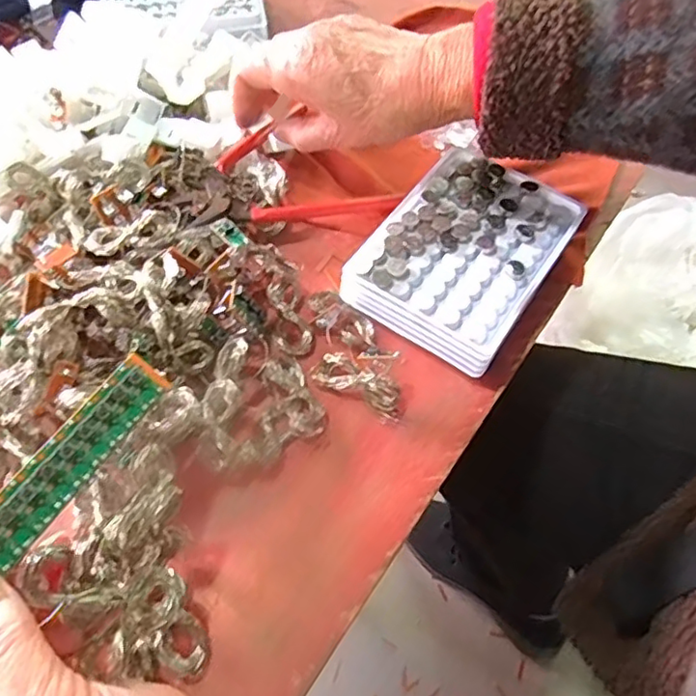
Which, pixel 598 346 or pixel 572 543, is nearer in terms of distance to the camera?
pixel 572 543

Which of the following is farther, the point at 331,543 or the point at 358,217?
the point at 358,217

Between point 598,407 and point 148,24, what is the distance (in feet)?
1.394

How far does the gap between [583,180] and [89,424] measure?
1.159 ft

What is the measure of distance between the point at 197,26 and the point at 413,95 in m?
0.223

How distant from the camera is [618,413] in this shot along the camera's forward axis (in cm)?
41.2

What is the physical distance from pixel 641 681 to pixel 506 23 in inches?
14.16

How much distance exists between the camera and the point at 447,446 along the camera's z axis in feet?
1.051

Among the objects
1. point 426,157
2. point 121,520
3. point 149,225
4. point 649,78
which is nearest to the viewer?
point 121,520

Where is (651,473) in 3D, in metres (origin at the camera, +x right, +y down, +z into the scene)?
(0.197, 0.081, 0.406)

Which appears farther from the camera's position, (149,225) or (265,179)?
(265,179)

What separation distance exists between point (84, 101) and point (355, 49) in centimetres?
19.3

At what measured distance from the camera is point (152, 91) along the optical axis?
1.357ft

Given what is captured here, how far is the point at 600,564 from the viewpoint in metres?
0.415

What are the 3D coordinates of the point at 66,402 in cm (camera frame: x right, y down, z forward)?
(-12.9, 2.4, 27.3)

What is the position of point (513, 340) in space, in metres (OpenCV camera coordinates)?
(0.094, -0.005, 0.350)

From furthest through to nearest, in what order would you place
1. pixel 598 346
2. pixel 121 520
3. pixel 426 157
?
1. pixel 598 346
2. pixel 426 157
3. pixel 121 520

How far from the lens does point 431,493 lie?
30.5 centimetres

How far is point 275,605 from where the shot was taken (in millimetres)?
281

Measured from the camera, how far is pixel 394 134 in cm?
34.9

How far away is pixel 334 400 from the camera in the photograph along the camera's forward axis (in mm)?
328

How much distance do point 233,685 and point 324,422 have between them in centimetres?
12.6

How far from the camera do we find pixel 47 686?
0.184 meters
